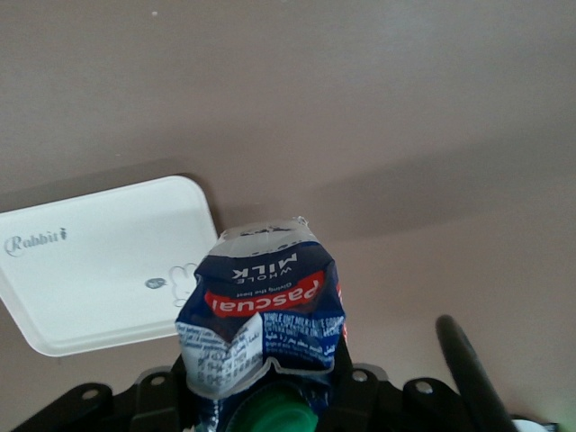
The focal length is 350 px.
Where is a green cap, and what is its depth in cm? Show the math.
Pixel: (274, 409)
Edges: (238, 408), (310, 408)
Size in the image = 310 - 238 = 72 px
Physical size ≈ 2.2 cm
Depth = focal length · physical size / size in the image = 350 · 2.2 / 72 = 10.7 cm
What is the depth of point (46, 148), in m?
0.40
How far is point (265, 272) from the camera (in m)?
0.13
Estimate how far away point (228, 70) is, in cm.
37.9
